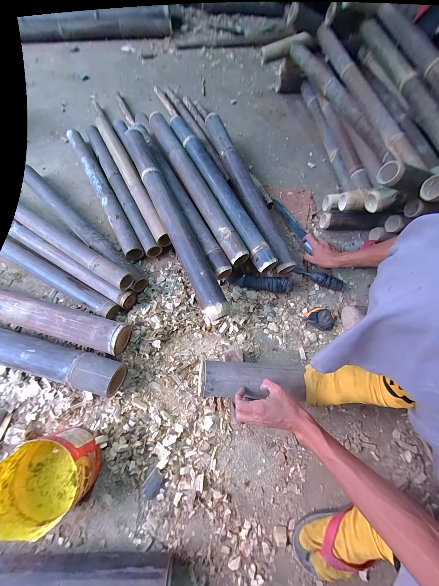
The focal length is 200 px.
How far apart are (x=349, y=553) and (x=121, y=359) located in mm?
596

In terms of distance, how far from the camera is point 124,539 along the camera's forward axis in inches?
16.26

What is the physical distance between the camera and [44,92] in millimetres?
958

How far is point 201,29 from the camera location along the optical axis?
1461mm

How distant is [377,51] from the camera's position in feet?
1.803

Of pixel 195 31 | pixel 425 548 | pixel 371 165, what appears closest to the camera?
pixel 425 548

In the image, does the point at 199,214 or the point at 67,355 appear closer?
the point at 67,355

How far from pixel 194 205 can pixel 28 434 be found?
70.2cm

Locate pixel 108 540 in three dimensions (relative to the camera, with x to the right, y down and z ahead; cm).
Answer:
(-22.4, 49.8, 41.1)

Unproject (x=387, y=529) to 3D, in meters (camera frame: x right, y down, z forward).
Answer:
(0.198, 0.278, 0.240)

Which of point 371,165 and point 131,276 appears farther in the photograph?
point 371,165

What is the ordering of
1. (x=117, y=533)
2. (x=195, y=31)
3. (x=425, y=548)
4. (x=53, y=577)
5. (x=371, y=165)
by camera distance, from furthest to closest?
(x=195, y=31) > (x=371, y=165) > (x=117, y=533) > (x=53, y=577) > (x=425, y=548)

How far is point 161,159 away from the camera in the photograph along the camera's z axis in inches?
26.32

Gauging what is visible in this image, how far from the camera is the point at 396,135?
19.53 inches

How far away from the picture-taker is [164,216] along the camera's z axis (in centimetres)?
54.8

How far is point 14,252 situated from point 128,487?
26.74 inches

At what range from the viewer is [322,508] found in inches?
17.18

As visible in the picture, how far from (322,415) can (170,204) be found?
66.7 centimetres

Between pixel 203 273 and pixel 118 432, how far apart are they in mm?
416

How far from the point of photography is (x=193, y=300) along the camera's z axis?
0.585 metres

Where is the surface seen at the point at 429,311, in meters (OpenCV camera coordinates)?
(0.143, 0.012, 0.139)

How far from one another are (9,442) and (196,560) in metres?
0.468

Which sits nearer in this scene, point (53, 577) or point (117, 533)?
point (53, 577)
